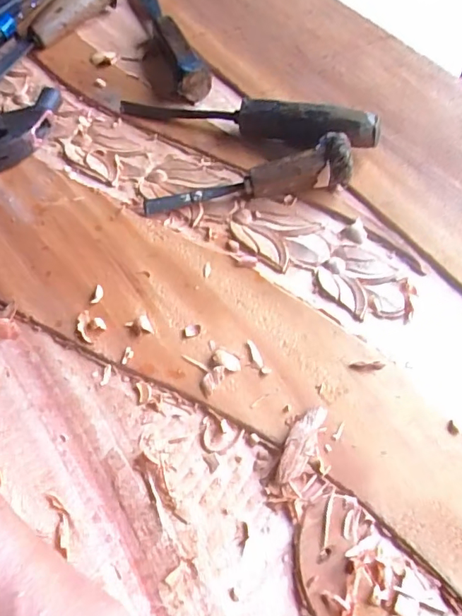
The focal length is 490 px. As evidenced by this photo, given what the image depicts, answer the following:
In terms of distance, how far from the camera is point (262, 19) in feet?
1.819

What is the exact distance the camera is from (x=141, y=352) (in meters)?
0.358

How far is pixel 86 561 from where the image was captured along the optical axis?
29.7cm

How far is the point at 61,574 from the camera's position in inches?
10.38

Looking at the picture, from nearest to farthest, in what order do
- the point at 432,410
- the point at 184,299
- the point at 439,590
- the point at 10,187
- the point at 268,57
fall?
the point at 439,590 → the point at 432,410 → the point at 184,299 → the point at 10,187 → the point at 268,57

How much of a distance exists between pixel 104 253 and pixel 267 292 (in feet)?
0.454

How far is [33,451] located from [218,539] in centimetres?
13.8

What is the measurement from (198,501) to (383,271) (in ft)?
0.731

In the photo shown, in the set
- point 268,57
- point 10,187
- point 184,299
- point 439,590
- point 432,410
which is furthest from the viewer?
point 268,57

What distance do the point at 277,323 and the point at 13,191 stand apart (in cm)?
26.5

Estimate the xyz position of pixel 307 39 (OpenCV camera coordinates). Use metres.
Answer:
(0.083, -0.291, 0.528)

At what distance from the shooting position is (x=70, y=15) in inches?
20.60

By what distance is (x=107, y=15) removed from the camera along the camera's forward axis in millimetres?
560

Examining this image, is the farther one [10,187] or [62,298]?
[10,187]

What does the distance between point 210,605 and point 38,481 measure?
13.5 centimetres

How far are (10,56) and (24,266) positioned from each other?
277mm

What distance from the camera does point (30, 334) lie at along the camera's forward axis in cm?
37.3

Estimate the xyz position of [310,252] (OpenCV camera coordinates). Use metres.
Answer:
(0.065, -0.046, 0.401)

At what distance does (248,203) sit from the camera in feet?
1.401

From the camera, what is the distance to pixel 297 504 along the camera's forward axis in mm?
308

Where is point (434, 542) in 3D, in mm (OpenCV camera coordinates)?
(123, 141, 293)

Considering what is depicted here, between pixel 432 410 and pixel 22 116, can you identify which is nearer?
pixel 432 410

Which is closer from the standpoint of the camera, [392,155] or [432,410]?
[432,410]
